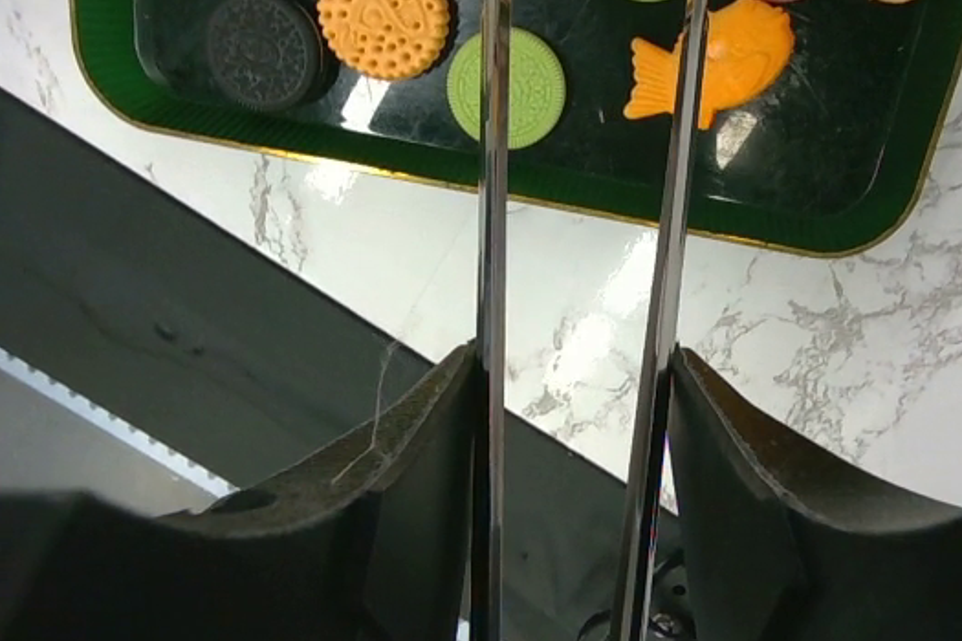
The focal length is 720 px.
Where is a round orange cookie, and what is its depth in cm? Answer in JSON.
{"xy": [383, 2], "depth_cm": 25.6}
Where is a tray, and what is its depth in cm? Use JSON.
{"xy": [814, 169], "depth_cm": 27.0}
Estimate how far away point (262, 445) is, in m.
0.34
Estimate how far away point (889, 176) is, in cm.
26.1
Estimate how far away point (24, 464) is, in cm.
36.0
